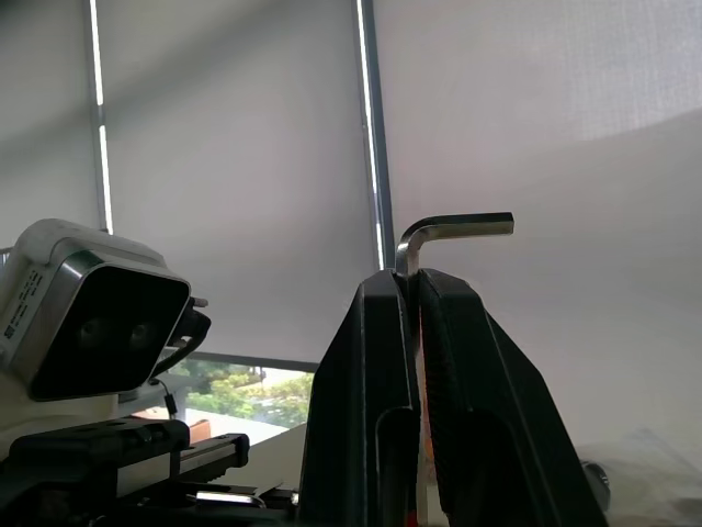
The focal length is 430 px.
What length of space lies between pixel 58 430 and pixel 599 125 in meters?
0.624

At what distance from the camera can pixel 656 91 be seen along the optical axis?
0.506 m

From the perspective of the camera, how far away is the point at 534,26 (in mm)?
583

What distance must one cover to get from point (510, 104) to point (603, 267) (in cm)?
25.7

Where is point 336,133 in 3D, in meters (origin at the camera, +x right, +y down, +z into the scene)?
(-0.019, -0.243, 0.801)

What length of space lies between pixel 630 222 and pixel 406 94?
1.265ft

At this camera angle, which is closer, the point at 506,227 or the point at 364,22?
the point at 506,227

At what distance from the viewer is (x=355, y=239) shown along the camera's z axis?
0.793 m

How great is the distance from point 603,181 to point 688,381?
9.94 inches

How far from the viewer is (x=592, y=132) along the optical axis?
0.546m

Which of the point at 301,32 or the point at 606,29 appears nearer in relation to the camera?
the point at 606,29

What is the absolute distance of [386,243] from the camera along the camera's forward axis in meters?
0.756

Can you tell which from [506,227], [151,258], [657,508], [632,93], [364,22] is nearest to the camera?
[506,227]

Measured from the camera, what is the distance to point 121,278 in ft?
0.387

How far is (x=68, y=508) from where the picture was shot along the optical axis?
102mm

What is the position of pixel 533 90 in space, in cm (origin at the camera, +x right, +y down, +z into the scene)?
(25.7, -23.8, 58.7)

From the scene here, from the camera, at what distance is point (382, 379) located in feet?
0.206

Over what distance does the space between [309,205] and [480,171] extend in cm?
33.7

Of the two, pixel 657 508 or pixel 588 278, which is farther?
pixel 588 278

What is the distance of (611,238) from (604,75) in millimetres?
206

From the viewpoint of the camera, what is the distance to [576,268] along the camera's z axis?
0.558 meters

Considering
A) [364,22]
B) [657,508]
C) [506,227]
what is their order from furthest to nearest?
[364,22], [657,508], [506,227]

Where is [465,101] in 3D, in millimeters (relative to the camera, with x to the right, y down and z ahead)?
(180, -245, 647)
